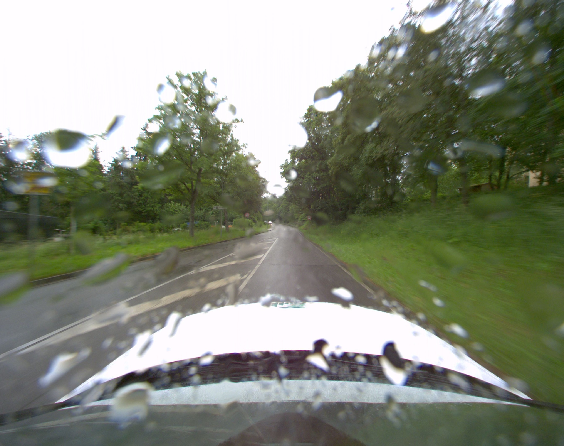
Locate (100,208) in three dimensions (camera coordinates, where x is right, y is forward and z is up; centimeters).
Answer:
(-4783, 5455, 336)

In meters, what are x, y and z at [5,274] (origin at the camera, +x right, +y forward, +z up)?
(-7.13, 5.36, -1.33)

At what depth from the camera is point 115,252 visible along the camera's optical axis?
9.27 metres

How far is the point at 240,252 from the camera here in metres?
11.2

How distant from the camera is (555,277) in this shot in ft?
12.4

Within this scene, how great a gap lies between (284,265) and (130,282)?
15.2 ft

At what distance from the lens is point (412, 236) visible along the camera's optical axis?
940 centimetres

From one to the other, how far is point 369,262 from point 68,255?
11.1 metres

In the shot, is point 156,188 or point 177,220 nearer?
point 156,188

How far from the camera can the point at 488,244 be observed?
5909mm

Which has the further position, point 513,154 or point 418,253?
point 513,154

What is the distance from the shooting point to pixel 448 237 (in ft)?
24.7

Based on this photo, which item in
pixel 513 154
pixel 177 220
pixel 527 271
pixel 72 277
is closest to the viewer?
pixel 527 271

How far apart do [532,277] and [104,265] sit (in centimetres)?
1157

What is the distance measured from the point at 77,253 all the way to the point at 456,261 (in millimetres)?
13512

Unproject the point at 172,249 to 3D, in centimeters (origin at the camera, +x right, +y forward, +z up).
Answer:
(-616, 1149, -150)

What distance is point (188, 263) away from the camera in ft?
27.6

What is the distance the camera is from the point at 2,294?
4.81m

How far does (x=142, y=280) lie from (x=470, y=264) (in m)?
8.72

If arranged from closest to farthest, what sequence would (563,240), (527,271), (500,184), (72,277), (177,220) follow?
(527,271) < (563,240) < (72,277) < (500,184) < (177,220)

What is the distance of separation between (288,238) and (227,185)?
14.2m

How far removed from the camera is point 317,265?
25.6 feet
